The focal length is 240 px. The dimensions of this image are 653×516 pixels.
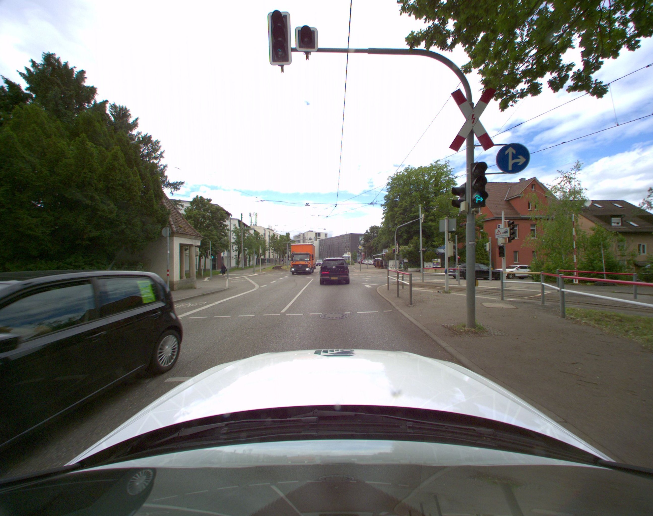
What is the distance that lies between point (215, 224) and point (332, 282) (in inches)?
862

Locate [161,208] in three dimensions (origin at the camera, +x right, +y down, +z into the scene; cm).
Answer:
(-830, -233, 1194)

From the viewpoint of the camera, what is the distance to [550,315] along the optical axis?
220 inches

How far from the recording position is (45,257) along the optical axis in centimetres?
953

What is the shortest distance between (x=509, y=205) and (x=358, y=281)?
27185mm

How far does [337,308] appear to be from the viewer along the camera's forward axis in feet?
24.7

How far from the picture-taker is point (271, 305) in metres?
8.52

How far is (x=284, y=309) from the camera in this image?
7.58 metres

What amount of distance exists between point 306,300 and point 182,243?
9.69 m

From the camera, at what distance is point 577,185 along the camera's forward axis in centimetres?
1588

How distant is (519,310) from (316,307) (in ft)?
17.9

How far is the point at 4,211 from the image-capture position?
299 inches

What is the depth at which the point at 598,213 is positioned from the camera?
113 ft

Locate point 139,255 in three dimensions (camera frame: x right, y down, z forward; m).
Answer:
(-10.22, -0.04, 13.04)

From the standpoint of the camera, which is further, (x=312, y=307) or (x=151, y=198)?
(x=151, y=198)

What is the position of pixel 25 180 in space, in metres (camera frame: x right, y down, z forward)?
(-9.80, -2.41, 7.83)

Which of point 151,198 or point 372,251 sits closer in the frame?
point 151,198

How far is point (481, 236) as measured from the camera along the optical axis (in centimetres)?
3367

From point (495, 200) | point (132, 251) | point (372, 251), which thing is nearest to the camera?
point (132, 251)

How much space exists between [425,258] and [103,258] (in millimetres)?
29950

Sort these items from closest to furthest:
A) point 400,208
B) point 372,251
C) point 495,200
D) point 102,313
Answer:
point 102,313
point 495,200
point 400,208
point 372,251

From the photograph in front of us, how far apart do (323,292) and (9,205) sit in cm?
1085

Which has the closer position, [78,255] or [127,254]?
[78,255]
